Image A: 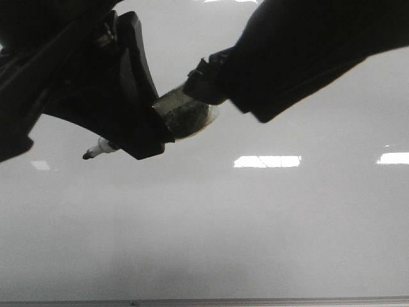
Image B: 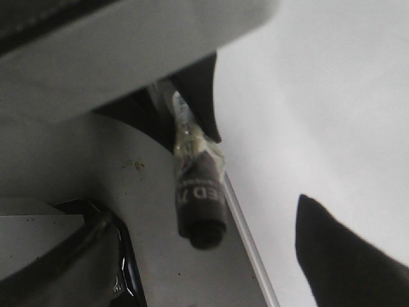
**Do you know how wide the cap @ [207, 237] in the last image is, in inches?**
The cap @ [207, 237] in the last image: about 0.5 inches.

